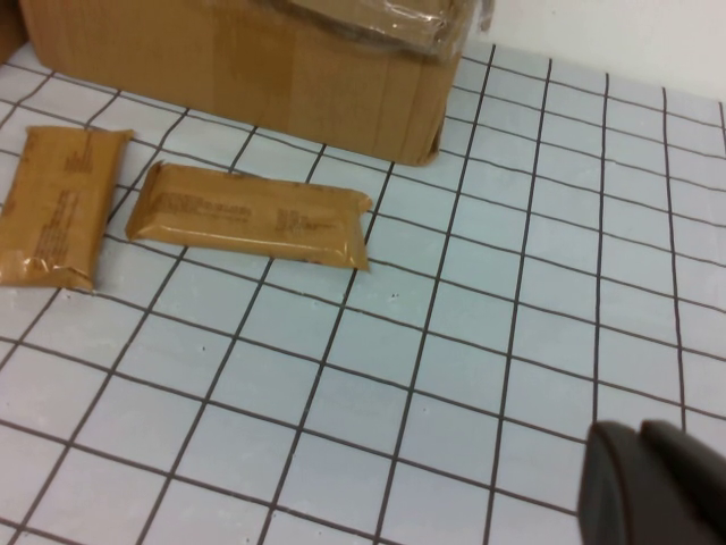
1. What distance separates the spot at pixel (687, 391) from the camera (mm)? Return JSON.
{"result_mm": 381}
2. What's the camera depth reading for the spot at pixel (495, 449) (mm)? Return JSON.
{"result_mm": 343}
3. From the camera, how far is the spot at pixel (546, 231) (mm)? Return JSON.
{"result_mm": 446}
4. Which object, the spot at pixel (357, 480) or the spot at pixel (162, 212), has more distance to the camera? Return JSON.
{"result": "spot at pixel (162, 212)"}
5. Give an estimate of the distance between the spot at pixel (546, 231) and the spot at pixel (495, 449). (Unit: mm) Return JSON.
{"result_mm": 164}
